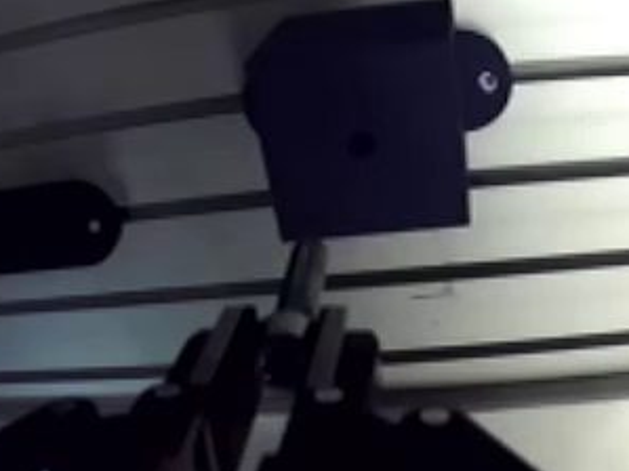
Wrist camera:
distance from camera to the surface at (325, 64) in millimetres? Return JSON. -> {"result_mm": 283}
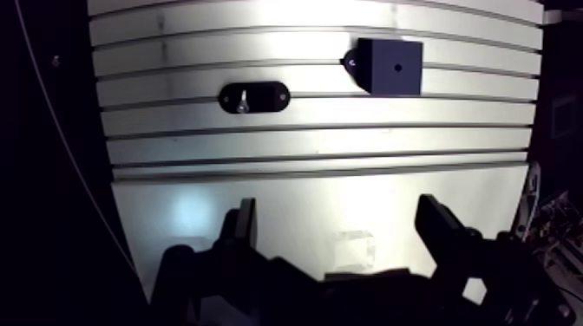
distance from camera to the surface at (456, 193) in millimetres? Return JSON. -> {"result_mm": 556}
